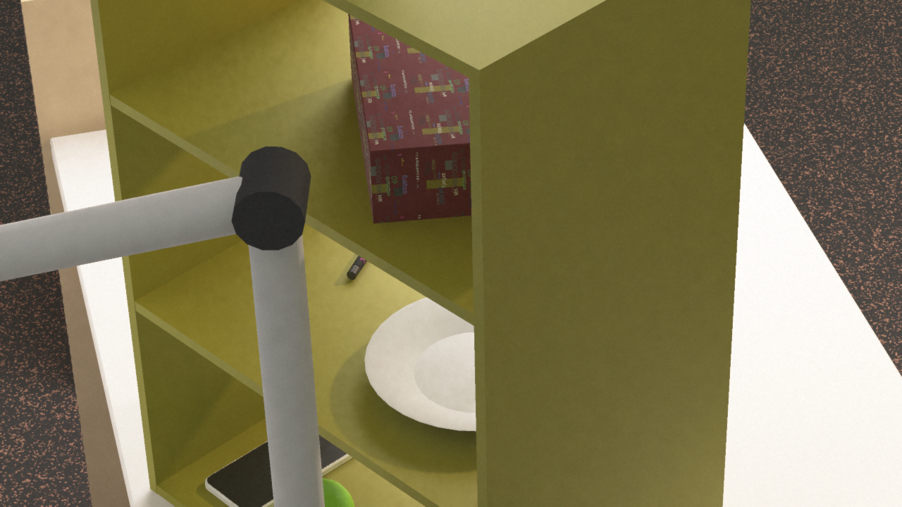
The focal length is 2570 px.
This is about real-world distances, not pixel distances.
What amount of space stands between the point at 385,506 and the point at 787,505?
37.0cm

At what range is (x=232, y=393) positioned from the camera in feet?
7.935

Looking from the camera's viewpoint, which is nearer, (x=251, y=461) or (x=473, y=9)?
(x=473, y=9)

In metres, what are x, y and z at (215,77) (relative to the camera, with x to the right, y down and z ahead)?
(-0.197, -0.148, 2.154)

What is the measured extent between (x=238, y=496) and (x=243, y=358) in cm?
21.8

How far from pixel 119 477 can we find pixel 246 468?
2.727ft

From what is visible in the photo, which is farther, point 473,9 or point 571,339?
point 571,339

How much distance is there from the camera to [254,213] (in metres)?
1.824

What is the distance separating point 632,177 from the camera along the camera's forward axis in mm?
1940

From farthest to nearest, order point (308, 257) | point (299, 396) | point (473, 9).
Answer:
point (308, 257), point (299, 396), point (473, 9)

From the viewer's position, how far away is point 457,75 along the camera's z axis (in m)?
2.022

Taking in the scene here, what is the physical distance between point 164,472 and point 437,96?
22.61 inches

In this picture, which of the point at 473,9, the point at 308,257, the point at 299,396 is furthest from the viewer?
the point at 308,257

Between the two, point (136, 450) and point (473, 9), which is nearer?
point (473, 9)

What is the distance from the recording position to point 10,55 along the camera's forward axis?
4.522 metres

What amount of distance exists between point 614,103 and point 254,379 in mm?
463

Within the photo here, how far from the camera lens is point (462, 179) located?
1.965 m

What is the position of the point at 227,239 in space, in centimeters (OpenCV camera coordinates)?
(-20.1, -1.2, 232.0)

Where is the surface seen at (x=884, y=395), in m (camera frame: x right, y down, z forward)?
(0.421, 0.138, 2.493)

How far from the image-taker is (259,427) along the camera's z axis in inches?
96.79

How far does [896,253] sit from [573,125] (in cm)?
222.9

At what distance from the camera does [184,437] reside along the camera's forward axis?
2.394m

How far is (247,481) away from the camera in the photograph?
7.824 ft
